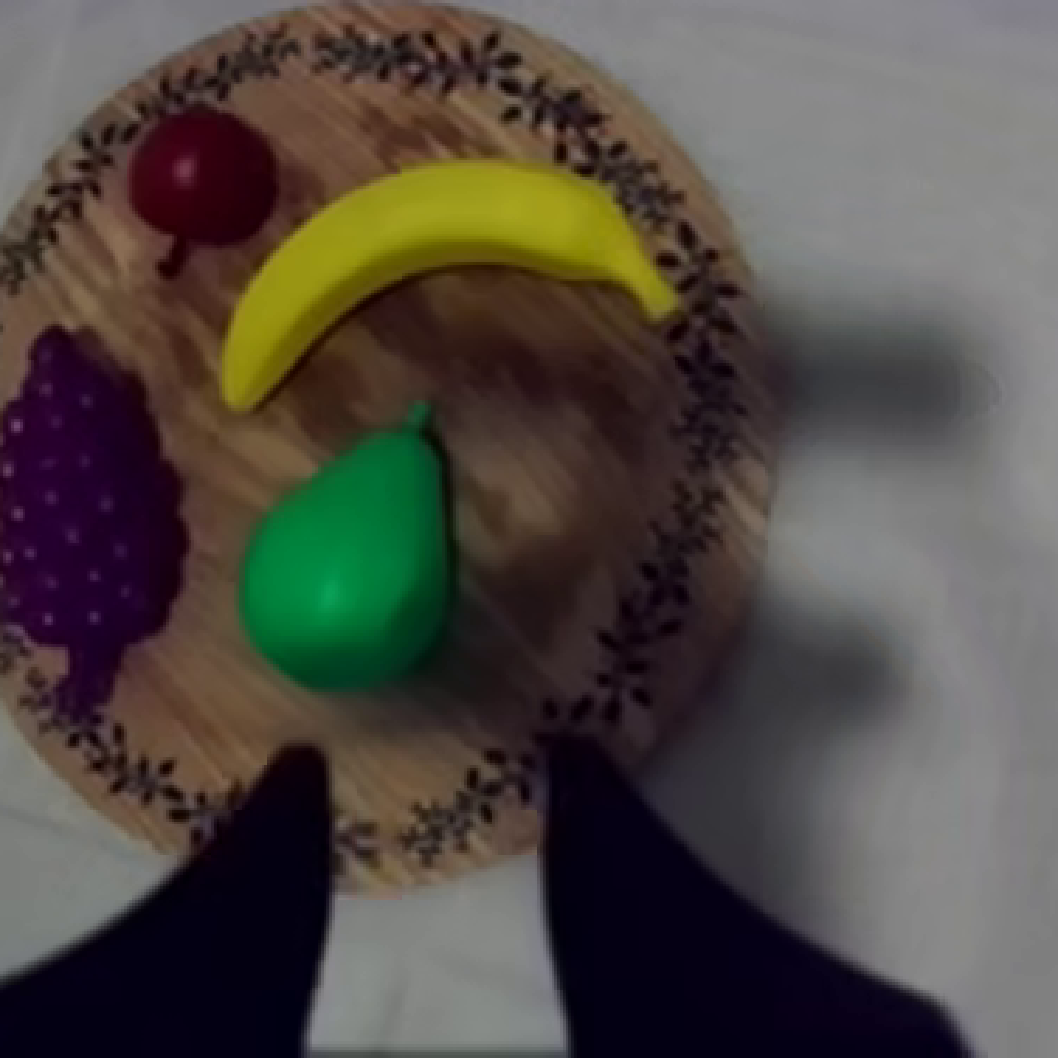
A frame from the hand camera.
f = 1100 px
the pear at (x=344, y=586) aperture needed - 5.8 cm
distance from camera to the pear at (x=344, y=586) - 29.5 cm
